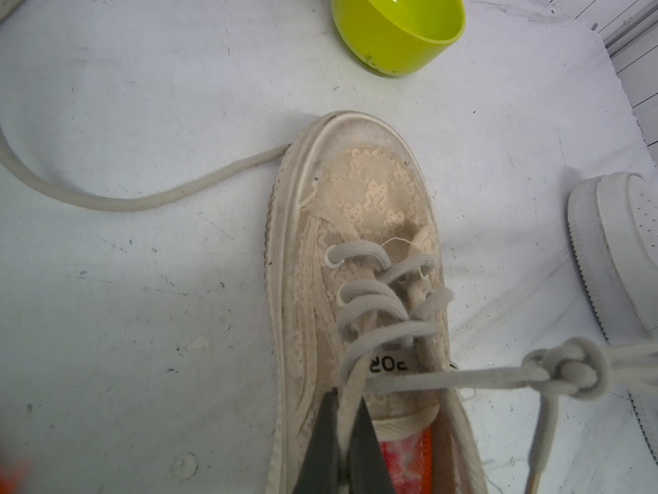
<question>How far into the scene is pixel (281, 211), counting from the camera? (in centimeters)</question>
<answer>Around 12.0 cm.</answer>
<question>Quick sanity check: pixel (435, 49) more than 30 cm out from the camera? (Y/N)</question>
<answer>N.</answer>
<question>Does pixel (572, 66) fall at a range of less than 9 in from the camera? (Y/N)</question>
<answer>N.</answer>
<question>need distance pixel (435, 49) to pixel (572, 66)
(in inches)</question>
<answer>About 15.2 in.</answer>
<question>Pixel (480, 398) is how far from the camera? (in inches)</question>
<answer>Close to 7.2 in.</answer>
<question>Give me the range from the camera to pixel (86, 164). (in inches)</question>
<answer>Roughly 5.2 in.</answer>
